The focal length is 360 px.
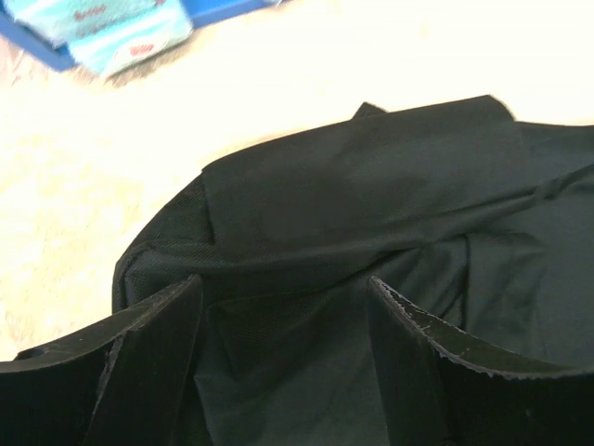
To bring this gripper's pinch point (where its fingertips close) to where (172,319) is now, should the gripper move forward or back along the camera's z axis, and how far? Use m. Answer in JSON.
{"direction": "back", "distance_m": 0.035}

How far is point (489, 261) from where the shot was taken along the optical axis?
20.2 centimetres

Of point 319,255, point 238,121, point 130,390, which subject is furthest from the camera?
point 238,121

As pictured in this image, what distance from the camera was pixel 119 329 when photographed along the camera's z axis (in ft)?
0.29

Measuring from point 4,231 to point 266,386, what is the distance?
206 millimetres

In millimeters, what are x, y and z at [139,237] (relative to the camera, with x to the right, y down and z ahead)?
(-94, 7, 208)

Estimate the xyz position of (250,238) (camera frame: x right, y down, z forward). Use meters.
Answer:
(-0.030, 0.007, 0.204)

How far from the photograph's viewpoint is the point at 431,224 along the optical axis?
202 mm

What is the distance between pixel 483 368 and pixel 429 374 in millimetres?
16

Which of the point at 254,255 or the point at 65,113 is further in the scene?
the point at 65,113

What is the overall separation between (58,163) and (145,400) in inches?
8.39

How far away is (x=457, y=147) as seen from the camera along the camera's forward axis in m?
0.20

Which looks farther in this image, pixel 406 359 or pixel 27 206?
pixel 27 206

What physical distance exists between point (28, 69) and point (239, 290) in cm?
21.7

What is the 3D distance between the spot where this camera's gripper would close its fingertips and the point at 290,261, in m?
0.05

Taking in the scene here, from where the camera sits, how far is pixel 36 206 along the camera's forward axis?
9.56 inches

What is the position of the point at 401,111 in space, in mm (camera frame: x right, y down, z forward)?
(57, -66, 210)

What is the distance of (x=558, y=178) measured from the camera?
20.1cm

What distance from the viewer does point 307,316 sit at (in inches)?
7.93

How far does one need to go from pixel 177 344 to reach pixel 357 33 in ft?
0.72

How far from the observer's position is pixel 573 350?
0.20 meters

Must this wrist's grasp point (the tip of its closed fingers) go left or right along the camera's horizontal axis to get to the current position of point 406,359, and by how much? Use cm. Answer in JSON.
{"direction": "right", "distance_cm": 3.5}

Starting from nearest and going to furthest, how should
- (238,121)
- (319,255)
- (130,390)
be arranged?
(130,390), (319,255), (238,121)

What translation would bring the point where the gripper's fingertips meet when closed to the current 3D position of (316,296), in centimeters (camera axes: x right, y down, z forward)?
(1.6, 1.5, 5.6)

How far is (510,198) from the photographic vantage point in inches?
8.03

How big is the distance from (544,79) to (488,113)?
2.63 inches

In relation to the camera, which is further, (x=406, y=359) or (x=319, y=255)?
(x=319, y=255)
